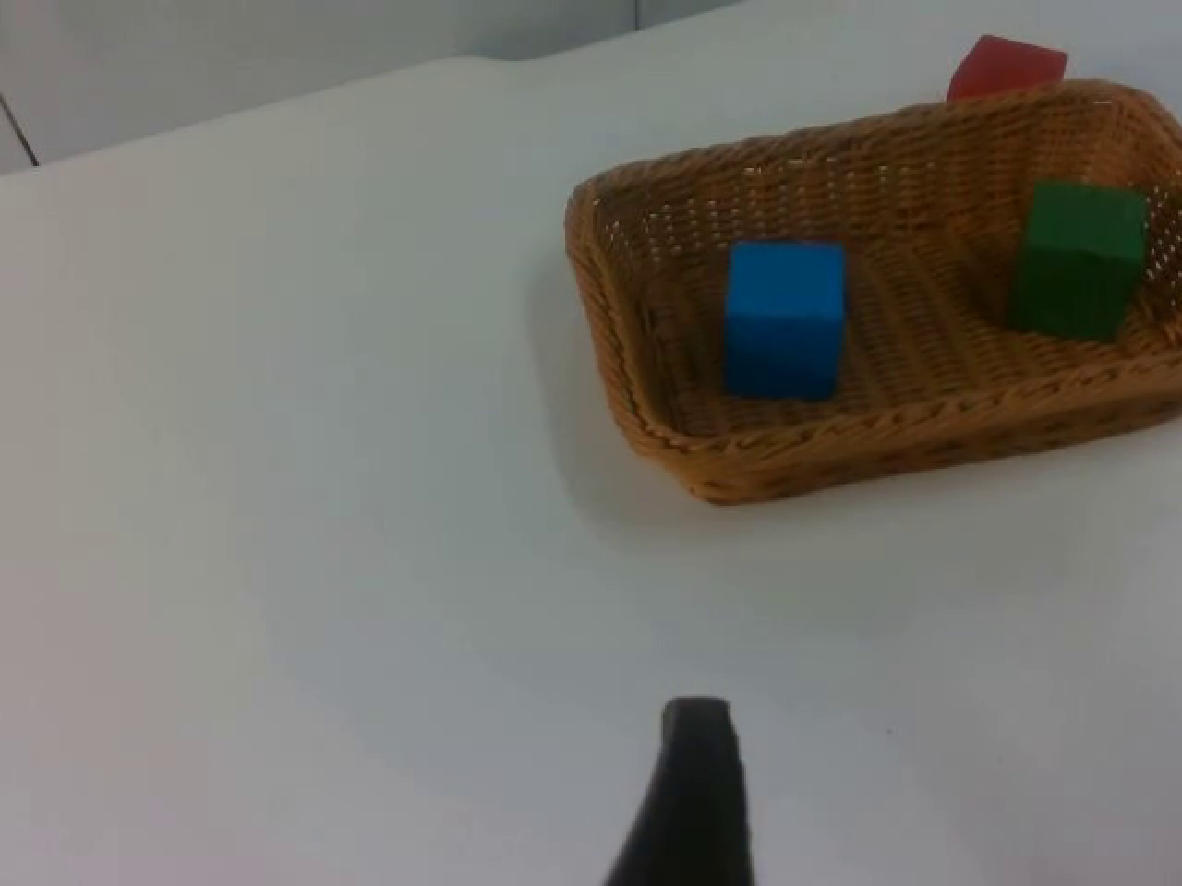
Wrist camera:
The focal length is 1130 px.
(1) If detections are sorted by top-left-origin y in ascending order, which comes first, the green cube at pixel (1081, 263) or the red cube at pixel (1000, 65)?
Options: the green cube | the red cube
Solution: the red cube
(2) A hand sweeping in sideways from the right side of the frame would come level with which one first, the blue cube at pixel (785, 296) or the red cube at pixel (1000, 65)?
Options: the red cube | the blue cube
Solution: the red cube
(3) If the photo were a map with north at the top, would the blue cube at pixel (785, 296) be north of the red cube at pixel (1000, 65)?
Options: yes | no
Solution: no
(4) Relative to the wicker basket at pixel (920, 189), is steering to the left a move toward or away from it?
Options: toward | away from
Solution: away from
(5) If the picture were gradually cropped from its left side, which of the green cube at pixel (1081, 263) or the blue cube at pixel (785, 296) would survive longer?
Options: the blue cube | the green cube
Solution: the green cube
